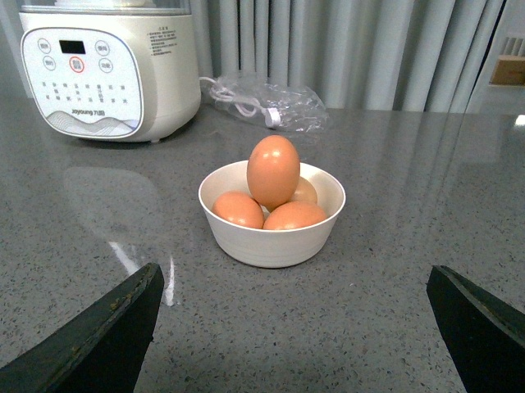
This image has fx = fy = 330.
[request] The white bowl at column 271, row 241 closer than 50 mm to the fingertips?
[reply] No.
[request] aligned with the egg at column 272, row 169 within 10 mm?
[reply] No.
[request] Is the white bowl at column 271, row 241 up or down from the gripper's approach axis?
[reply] Down.
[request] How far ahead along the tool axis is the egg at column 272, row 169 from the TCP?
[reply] 0.153 m.
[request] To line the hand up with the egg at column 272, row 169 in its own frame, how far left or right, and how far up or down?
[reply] Left by 0.001 m and down by 0.035 m.
